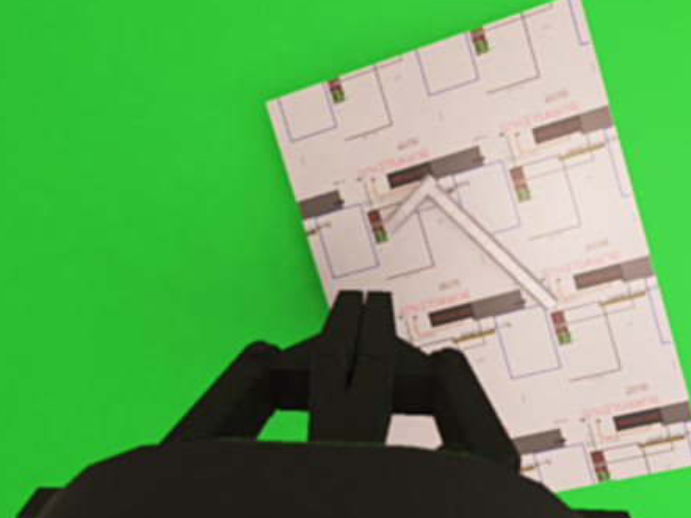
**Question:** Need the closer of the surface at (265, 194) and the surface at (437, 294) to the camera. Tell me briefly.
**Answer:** Going with the surface at (437, 294).

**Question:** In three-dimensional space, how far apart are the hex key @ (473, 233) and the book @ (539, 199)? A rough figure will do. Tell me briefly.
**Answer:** About 3 cm.

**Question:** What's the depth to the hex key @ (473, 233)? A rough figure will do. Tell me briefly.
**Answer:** Estimated at 22 cm.

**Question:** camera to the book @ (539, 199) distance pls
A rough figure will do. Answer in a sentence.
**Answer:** That's 22 cm.

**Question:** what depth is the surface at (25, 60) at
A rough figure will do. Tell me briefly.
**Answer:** About 30 cm.

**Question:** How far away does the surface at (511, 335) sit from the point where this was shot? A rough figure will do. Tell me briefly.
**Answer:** About 23 cm.

